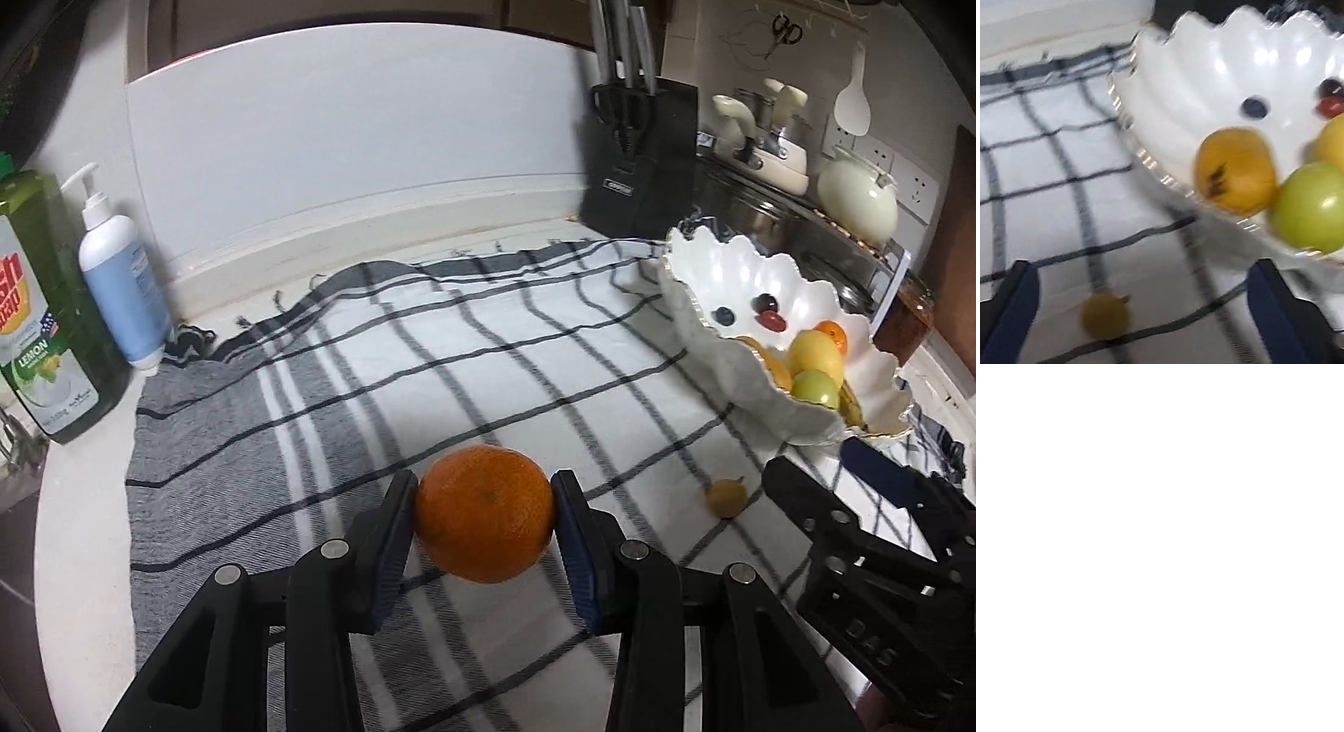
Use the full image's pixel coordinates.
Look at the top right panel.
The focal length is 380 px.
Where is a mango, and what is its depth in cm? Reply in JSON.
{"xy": [1234, 169], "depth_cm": 19.2}
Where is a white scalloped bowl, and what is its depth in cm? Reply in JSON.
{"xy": [1260, 56], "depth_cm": 32.1}
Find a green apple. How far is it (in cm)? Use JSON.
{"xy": [1316, 213], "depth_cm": 17.1}
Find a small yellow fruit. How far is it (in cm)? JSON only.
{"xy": [1104, 314], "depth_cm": 16.0}
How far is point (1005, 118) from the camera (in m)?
0.314
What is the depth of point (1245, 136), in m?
0.216
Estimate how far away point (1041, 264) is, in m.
0.203
